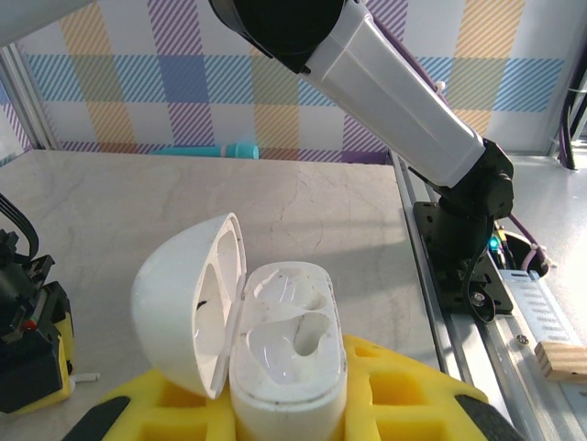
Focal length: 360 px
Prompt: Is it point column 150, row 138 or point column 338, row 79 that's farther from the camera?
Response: Point column 150, row 138, by depth.

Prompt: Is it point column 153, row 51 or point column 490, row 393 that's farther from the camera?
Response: Point column 153, row 51, by depth.

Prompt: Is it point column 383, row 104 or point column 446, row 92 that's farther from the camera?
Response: Point column 446, row 92, by depth.

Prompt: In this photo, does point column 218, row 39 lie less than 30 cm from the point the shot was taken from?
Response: no

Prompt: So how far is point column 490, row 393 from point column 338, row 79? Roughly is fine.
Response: ~28 cm

